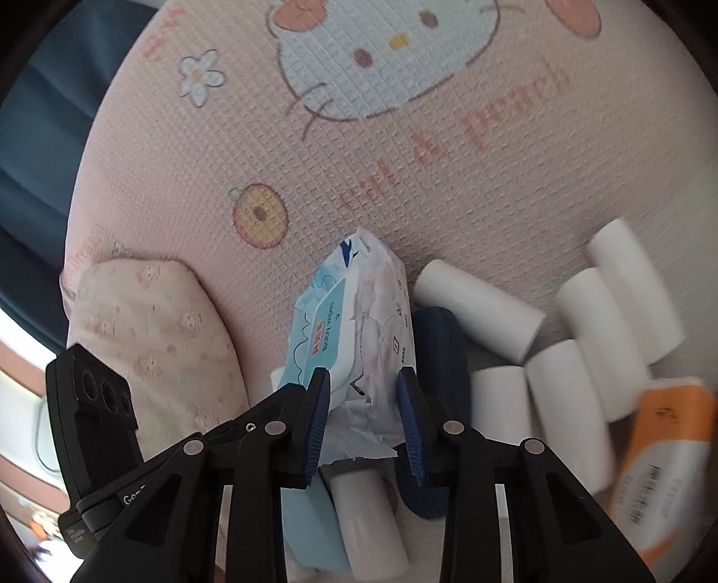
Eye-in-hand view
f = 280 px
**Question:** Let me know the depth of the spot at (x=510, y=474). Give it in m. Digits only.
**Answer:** 0.067

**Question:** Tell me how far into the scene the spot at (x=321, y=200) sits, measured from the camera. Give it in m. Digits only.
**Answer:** 0.216

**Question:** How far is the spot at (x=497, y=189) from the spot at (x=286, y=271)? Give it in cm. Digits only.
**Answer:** 20.9

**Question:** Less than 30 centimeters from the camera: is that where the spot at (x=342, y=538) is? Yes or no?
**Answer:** yes

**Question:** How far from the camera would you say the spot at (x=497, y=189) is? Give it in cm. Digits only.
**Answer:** 17.5

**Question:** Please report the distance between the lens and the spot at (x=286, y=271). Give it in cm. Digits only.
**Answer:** 27.1

